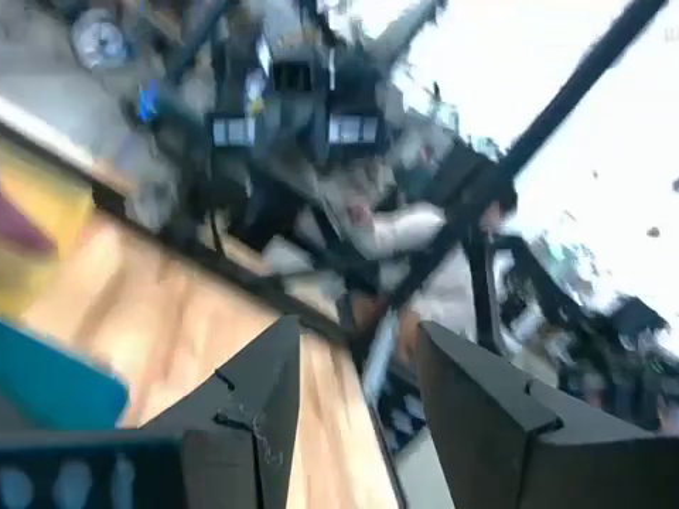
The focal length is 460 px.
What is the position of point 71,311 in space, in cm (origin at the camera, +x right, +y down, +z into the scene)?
(-26.8, 5.7, 44.5)

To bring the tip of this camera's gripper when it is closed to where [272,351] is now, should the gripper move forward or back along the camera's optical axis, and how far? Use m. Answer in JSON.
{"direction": "back", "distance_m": 0.025}

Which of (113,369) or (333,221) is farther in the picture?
(333,221)

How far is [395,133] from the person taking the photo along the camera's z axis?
1.589ft

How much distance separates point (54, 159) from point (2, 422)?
0.496 meters

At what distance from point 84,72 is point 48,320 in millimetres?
3541

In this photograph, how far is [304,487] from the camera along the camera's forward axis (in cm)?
45.9

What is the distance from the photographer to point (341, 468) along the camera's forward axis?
1.717 feet

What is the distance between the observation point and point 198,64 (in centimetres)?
99.7

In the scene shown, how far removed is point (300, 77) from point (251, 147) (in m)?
0.089

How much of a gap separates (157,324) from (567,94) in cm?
64.2

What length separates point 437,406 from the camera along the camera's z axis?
0.092 meters

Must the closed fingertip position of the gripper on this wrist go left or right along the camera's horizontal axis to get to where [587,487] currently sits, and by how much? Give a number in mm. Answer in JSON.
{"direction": "right", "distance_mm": 22}

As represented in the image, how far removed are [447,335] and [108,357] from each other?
1.386 ft

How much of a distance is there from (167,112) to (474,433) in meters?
1.015

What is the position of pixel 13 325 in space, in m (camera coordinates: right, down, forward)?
(-0.223, 0.049, 0.301)

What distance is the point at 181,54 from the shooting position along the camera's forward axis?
99.5 centimetres

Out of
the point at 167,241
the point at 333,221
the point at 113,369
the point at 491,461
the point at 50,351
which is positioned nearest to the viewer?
the point at 491,461

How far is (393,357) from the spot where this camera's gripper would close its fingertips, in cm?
79.0

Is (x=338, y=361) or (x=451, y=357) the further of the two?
(x=338, y=361)

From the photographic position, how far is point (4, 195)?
0.393m

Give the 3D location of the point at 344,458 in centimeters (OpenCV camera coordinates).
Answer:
(0.6, 24.4, 54.3)

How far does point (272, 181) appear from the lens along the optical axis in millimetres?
1057

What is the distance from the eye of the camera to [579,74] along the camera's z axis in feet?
2.178

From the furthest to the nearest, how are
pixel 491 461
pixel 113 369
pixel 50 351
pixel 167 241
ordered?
pixel 167 241, pixel 113 369, pixel 50 351, pixel 491 461

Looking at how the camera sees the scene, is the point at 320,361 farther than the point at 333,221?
No

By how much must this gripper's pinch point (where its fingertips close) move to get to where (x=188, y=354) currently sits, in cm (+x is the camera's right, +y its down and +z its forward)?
(-17.8, 9.4, 40.5)
